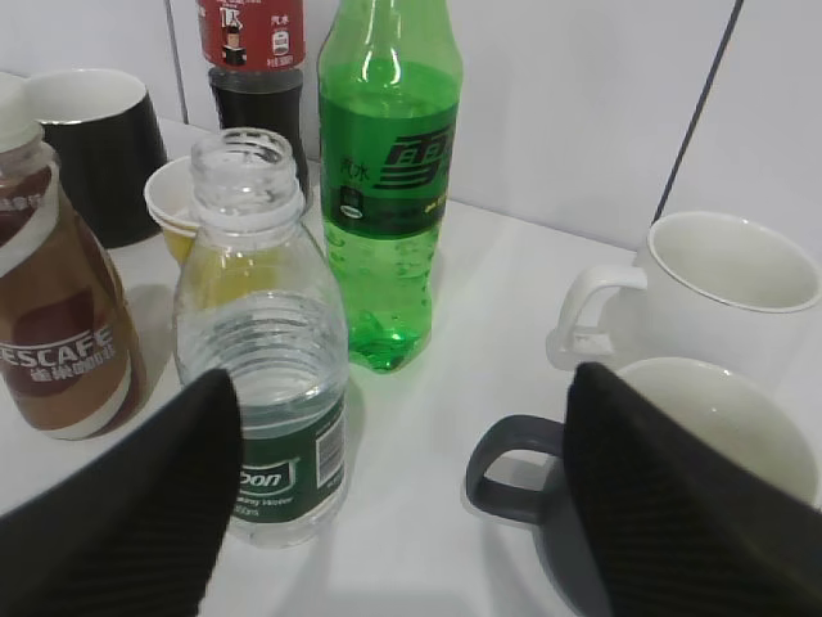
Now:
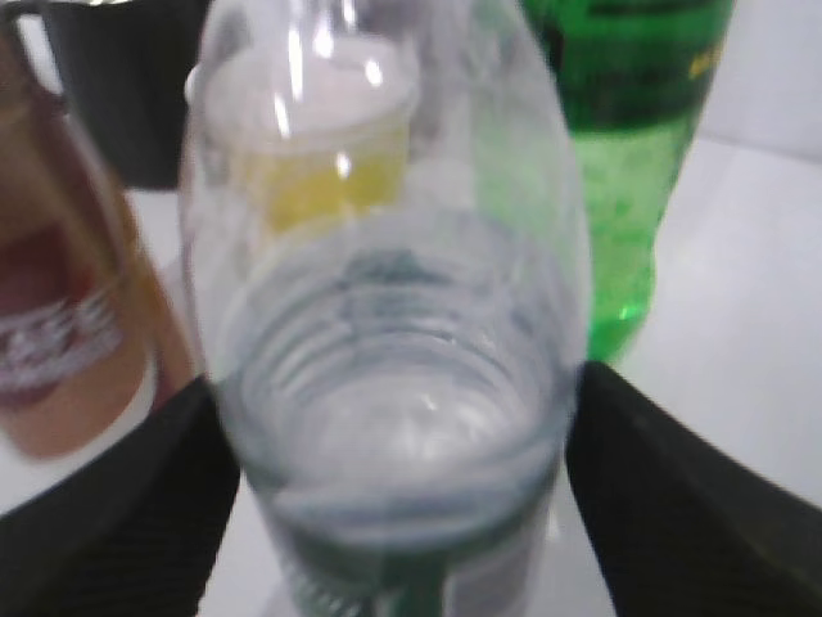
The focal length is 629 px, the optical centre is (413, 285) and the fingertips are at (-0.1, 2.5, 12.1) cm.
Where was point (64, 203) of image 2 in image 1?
[91, 276]
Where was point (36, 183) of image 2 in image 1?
[78, 266]
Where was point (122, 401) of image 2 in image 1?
[112, 389]
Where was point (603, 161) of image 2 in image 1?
[390, 248]
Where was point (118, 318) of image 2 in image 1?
[115, 339]
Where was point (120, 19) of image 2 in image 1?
[96, 133]
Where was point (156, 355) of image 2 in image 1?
[130, 362]
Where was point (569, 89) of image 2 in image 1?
[369, 217]
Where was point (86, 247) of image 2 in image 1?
[103, 300]
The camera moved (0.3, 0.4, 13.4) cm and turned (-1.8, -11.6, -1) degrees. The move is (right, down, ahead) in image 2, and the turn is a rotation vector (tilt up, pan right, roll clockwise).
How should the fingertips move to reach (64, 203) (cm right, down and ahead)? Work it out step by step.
Match in image 1: (91, 276)
Lens distortion: small
With the camera's turn undone = (91, 276) rotated by (1.8, 11.6, 1) degrees = (239, 253)
Shift in x = 239 − 64 = 175 px
Pixels from centre = 239 − 413 = -174 px
Depth = (focal length × move right − pixels from centre × move ahead) / shift = (629 × 0.3 − (-174) × 13.4) / 175 = (188.7 − (-2331.6)) / 175 = 2520.3 / 175 = 14.4 cm
Right of the camera = (x − centre x) × depth / focal length = (64 − 413) × 14.4 / 629 = -8.0 cm
Down from the camera = (y − centre y) × depth / focal length = (203 − 285) × 14.4 / 629 = -1.9 cm
Offset = (right, down, depth) − fingertips = (-8.0, -1.9, 14.4) − (-0.1, 2.5, 12.1) = (-7.9, -4.4, 2.3) cm
Would closing now pinch that exact spot? no
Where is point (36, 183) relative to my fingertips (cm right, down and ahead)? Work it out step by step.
Match in image 1: (78, 266)
Lens distortion: small
With the camera's turn undone = (78, 266) rotated by (1.8, 11.6, 1) degrees = (228, 244)
Shift in x = 228 − 36 = 192 px
Pixels from centre = 228 − 413 = -185 px
Depth = (focal length × move right − pixels from centre × move ahead) / shift = (629 × 0.3 − (-185) × 13.4) / 192 = (188.7 − (-2479)) / 192 = 2667.7 / 192 = 13.9 cm
Right of the camera = (x − centre x) × depth / focal length = (36 − 413) × 13.9 / 629 = -8.3 cm
Down from the camera = (y − centre y) × depth / focal length = (183 − 285) × 13.9 / 629 = -2.3 cm
Offset = (right, down, depth) − fingertips = (-8.3, -2.3, 13.9) − (-0.1, 2.5, 12.1) = (-8.2, -4.8, 1.8) cm
Would closing now pinch that exact spot? no
